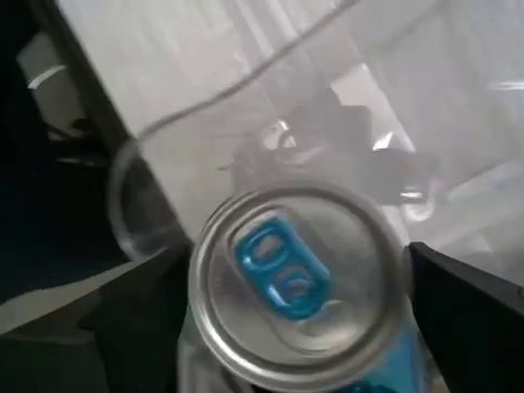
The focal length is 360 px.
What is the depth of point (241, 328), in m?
0.094
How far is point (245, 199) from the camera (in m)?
0.102
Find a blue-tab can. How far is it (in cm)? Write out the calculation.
Pixel: (299, 299)
Edges: (189, 287), (405, 287)
Apparent size = 405 - 189 = 216 px
Actual size ~ 5.9 cm
Distance = focal length * actual size / apparent size = 360 * 5.9 / 216 = 9.8 cm
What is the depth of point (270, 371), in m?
0.091
